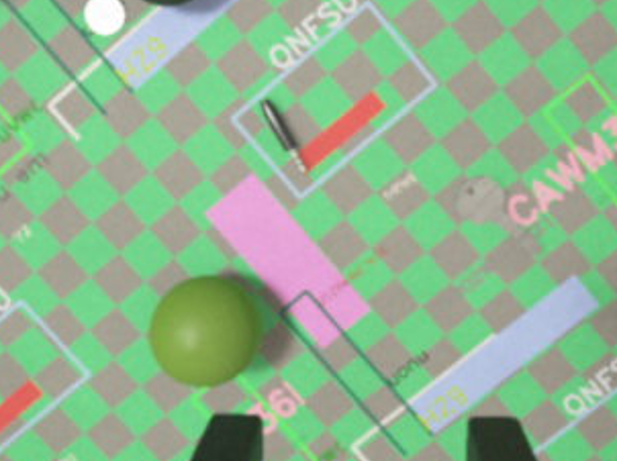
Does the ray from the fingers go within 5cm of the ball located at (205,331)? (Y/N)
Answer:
N.
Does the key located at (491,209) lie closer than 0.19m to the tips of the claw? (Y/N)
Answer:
N.
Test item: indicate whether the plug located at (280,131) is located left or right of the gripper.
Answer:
Confirmed: left.
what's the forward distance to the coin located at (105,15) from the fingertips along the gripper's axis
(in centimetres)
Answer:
26.3cm.
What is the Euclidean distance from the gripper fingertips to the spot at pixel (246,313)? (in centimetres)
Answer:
It measures 23.8cm.
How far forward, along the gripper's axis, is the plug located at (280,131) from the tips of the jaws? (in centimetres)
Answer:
Around 25.5cm forward.
